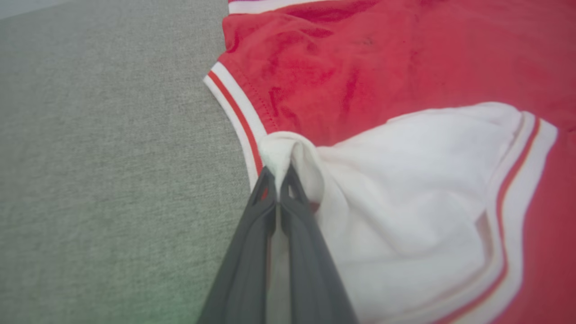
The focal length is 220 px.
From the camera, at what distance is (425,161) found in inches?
4.12

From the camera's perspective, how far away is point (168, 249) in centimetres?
9.4

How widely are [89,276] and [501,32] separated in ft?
0.995

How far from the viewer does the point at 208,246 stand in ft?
0.312

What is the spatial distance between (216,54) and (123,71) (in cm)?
6.4

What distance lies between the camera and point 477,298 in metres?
0.085

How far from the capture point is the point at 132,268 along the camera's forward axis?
0.298 feet

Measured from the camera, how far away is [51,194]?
106mm

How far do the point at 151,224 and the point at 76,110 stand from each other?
0.096m

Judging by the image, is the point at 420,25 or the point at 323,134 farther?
the point at 420,25

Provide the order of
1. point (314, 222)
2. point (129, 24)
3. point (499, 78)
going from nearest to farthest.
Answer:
point (314, 222)
point (499, 78)
point (129, 24)

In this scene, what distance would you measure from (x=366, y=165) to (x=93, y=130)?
152 mm

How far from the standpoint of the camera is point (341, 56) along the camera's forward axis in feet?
0.458

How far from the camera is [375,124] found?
0.395 ft

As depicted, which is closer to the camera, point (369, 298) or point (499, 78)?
point (369, 298)

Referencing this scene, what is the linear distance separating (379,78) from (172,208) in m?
0.136

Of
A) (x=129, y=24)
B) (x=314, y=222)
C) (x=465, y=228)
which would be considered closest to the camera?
(x=314, y=222)

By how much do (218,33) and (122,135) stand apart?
101 mm

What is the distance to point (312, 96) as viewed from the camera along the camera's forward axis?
0.125 meters

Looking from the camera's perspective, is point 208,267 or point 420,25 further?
point 420,25

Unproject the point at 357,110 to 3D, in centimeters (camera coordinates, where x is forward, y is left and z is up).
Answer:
(12.3, -3.9, 2.5)

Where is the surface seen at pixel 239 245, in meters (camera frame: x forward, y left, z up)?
(0.067, 0.014, -0.027)

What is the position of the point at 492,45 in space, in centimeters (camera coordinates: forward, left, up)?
(15.4, -15.2, 8.1)
